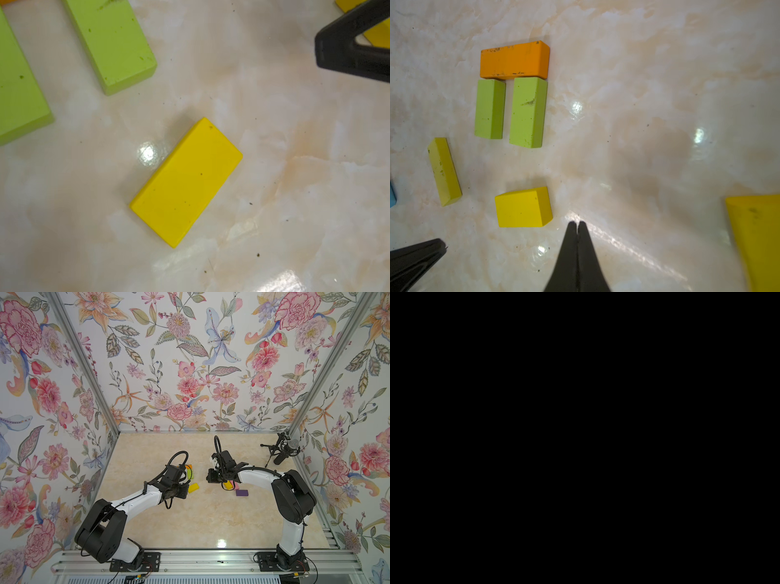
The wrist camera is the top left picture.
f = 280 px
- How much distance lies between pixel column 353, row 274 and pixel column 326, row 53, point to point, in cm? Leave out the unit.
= 13.2
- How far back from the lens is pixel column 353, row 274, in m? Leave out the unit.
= 0.185
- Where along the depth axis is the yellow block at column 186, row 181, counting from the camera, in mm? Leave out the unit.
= 142
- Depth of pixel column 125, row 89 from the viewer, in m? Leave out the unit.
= 0.154
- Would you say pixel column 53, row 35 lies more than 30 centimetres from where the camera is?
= No.
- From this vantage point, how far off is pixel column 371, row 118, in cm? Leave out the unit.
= 20.8
